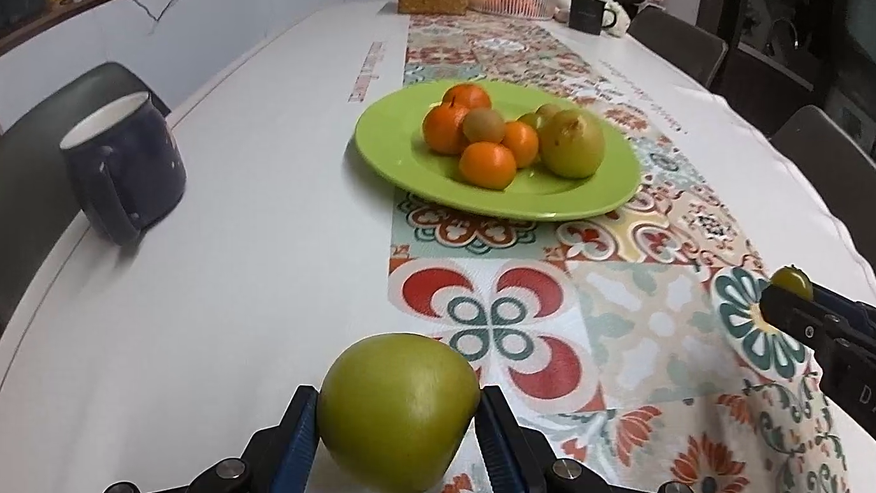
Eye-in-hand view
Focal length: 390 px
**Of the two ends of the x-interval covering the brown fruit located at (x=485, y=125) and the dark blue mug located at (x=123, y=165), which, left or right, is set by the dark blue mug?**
left

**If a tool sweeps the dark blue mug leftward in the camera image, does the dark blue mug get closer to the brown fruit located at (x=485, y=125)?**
no

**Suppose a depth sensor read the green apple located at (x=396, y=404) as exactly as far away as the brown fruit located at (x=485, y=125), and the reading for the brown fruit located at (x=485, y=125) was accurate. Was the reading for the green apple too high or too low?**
too high

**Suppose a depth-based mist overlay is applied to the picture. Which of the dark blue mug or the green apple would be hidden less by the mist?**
the green apple

